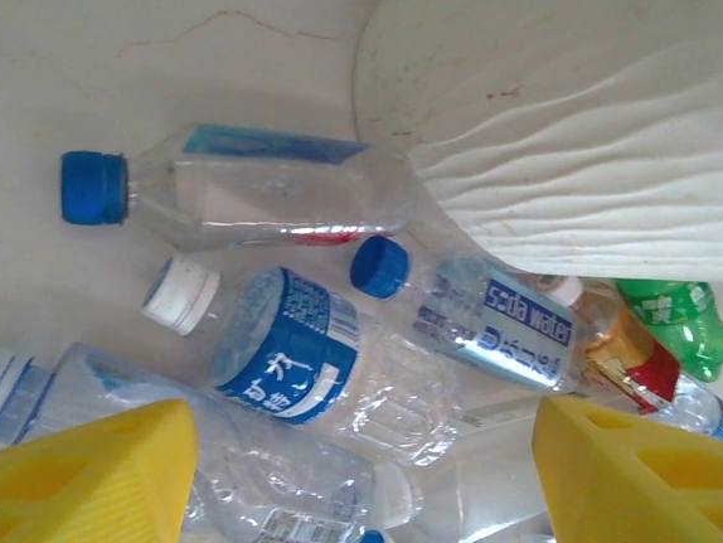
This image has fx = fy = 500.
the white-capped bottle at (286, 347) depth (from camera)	20.5 centimetres
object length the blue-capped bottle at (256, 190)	16.3 centimetres
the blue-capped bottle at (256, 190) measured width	5.2 centimetres
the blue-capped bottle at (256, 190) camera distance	21.7 centimetres
